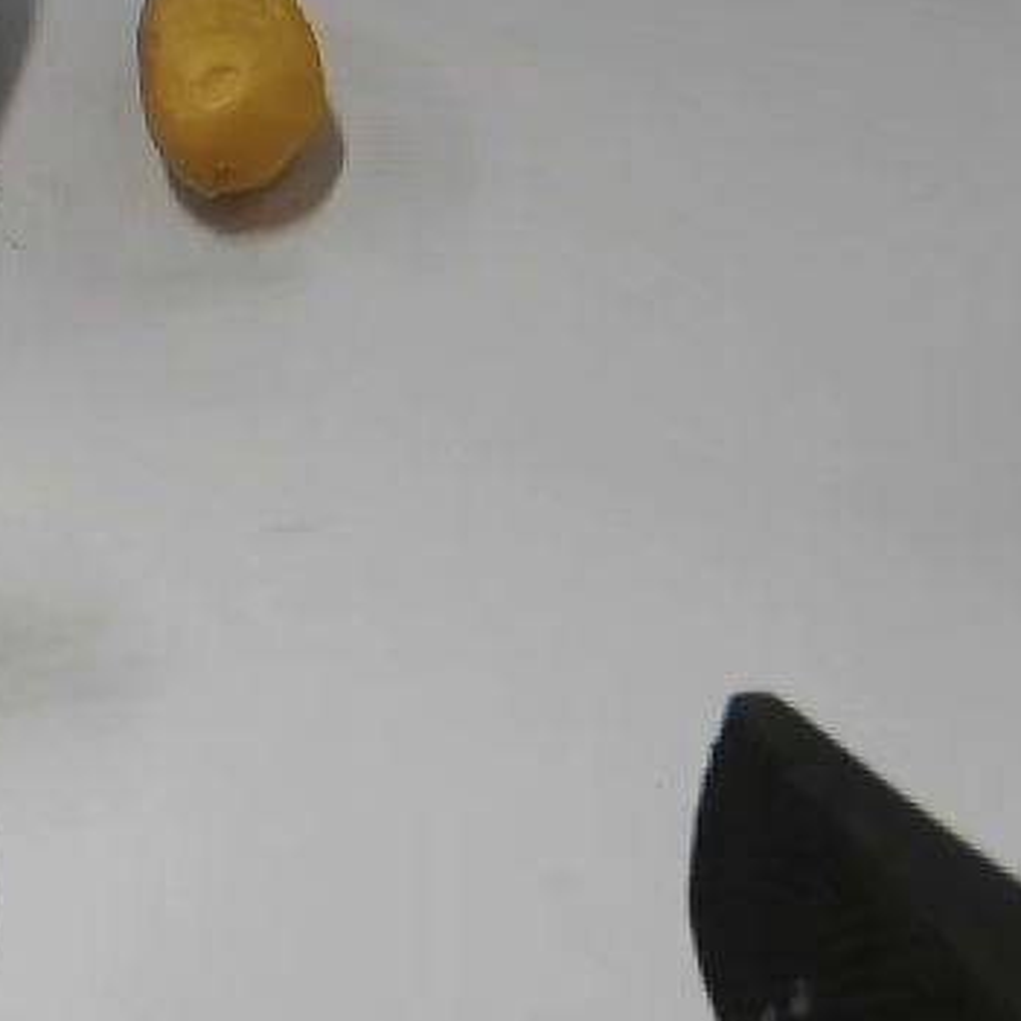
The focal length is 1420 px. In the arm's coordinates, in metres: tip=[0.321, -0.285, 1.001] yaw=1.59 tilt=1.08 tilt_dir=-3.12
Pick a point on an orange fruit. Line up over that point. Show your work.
Orange fruit: at (231, 62)
Going straight down, the gripper lands: below the picture
Gap right in the picture ≈ -0.029 m
Gap up in the picture ≈ 0.344 m
Picture right, in the arm's axes = (cos(yaw), sin(yaw)) = (cos(1.59), sin(1.59)) = (-0.019, 1.000)
Picture up, in the arm's axes = (-sin(yaw), cos(yaw)) = (-1.000, -0.019)
Move = gap right * picture right + gap up * picture up = -0.029 * (-0.019, 1.000) + 0.344 * (-1.000, -0.019) = (-0.343, -0.036) m
Target = tip + move = (0.321, -0.285) + (-0.343, -0.036) = (-0.022, -0.321) m
Distance to move = sqrt((-0.343)^2 + (-0.036)^2) = 0.345 m
Lined up to begin with (within 0.02 m)? 0.345 >= 0.02, so no
